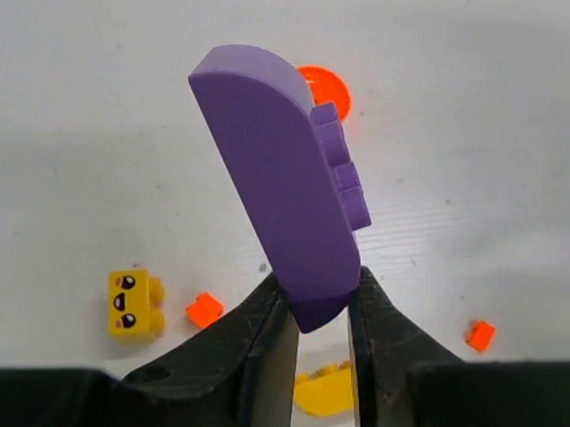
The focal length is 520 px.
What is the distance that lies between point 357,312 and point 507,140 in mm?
303

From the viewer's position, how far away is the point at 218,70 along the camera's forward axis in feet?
0.332

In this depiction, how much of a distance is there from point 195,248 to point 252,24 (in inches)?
6.57

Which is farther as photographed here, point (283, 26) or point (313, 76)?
point (283, 26)

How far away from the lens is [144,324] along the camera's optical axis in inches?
10.23

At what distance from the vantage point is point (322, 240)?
11.4 centimetres

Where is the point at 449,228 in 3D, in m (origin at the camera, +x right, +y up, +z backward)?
(0.106, -0.010, -0.330)

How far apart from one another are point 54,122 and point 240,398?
301mm

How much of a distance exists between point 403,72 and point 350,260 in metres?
0.287

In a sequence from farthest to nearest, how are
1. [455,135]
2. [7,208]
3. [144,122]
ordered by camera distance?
[455,135] → [144,122] → [7,208]

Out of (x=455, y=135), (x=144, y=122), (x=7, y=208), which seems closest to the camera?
(x=7, y=208)

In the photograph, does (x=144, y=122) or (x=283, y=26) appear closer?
(x=144, y=122)

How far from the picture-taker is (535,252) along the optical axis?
0.330m

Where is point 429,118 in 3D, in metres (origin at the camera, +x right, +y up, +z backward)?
(0.101, 0.067, -0.358)

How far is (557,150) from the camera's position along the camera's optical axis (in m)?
0.362

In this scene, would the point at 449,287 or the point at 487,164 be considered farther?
the point at 487,164

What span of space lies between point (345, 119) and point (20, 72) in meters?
0.202

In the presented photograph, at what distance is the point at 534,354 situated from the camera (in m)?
0.305

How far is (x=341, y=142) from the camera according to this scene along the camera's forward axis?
10.9 cm

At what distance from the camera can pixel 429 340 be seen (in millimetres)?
88

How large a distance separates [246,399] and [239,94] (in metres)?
0.058

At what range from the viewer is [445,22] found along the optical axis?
0.392 m

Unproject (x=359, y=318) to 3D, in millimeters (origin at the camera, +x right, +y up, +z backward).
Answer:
(15, -20, -100)
